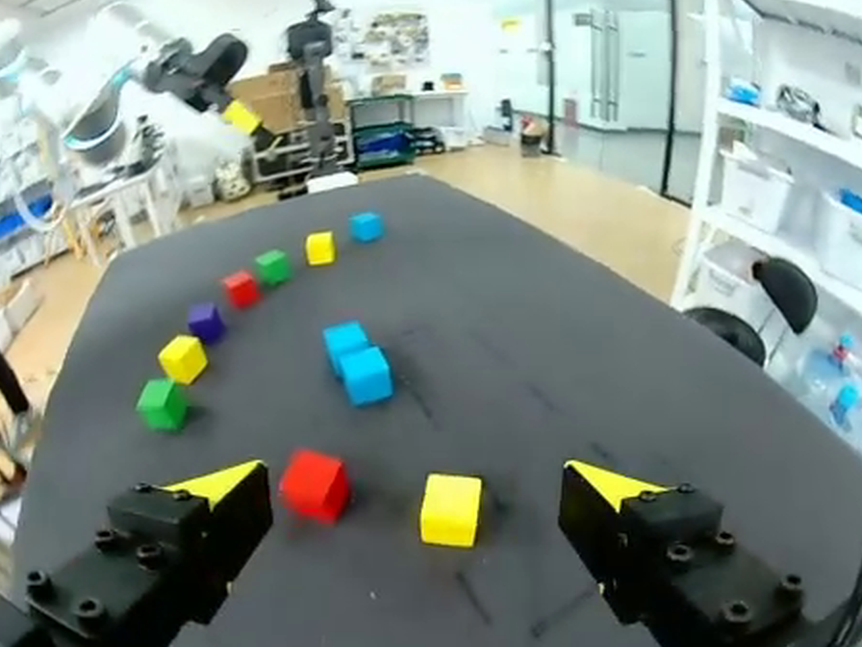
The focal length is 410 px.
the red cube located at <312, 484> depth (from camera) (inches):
8.4
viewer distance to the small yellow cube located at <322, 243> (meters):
0.496
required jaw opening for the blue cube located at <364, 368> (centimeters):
3.4
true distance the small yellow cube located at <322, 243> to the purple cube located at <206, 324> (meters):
0.188
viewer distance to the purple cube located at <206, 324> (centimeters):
36.6
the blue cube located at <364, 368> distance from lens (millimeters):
296
